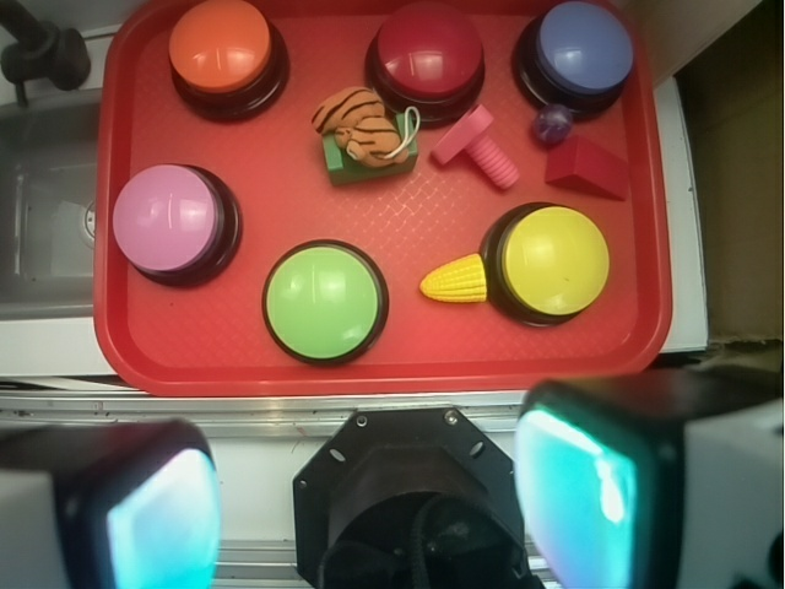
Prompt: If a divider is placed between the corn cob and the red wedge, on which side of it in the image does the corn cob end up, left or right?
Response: Left

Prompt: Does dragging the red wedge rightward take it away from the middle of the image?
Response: Yes

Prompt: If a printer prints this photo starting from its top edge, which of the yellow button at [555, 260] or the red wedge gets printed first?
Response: The red wedge

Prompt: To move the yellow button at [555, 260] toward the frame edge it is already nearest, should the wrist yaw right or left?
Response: Left

